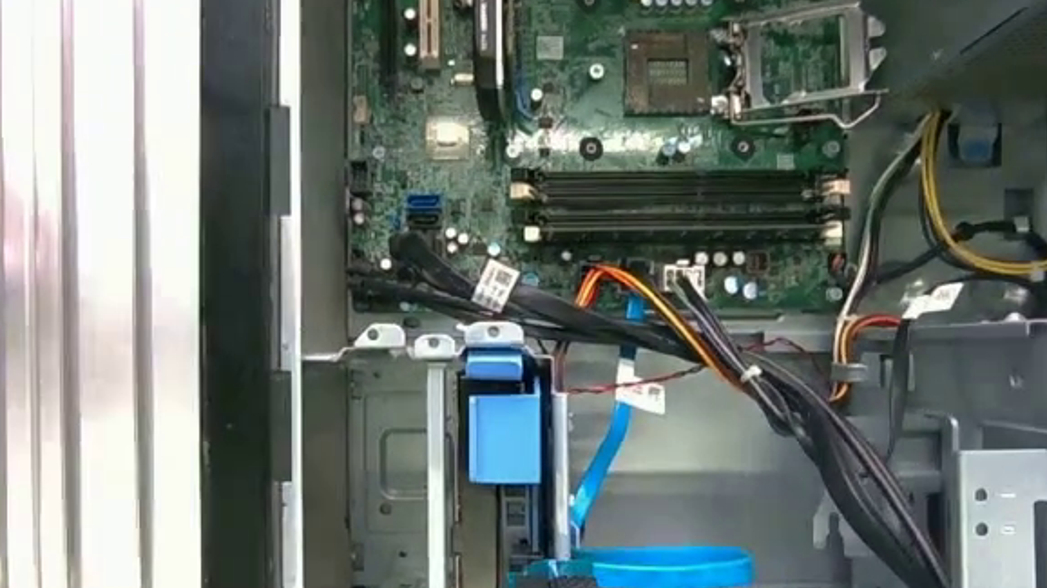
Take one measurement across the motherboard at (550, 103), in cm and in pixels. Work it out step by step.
Actual size ≈ 21.9 cm
Edges: (352, 103), (806, 103)
Apparent size = 806 - 352 = 454 px
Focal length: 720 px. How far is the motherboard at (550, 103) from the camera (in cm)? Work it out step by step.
Distance = focal length × actual size / apparent size = 720 × 21.9 / 454 = 34.7 cm
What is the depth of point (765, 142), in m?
0.35
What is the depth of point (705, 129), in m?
0.36
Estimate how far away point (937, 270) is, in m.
0.36
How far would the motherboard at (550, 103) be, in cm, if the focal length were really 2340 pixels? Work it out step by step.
Distance = focal length × actual size / apparent size = 2340 × 21.9 / 454 = 112.9 cm
